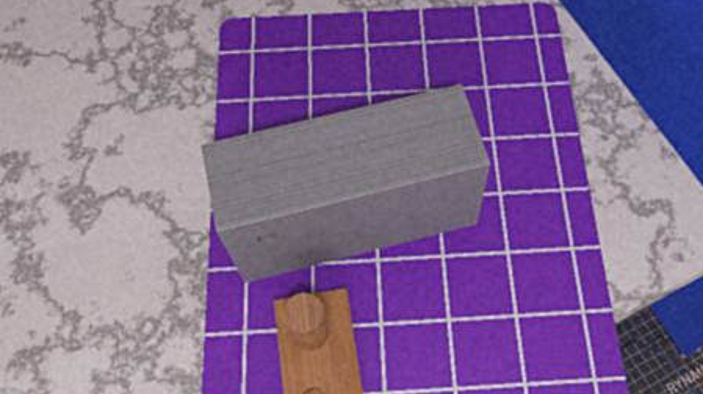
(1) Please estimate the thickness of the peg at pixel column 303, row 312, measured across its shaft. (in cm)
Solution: 2.6
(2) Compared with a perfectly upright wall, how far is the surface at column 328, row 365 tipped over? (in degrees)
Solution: 90
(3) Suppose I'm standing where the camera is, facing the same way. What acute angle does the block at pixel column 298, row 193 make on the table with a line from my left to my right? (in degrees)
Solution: 14
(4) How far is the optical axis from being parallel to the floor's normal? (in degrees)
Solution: 25
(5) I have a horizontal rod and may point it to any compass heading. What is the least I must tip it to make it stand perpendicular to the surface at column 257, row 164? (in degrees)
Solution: 90
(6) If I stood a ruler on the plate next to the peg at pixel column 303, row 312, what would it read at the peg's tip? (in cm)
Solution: 4.7
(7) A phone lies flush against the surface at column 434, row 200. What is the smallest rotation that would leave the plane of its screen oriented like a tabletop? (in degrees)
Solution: 90
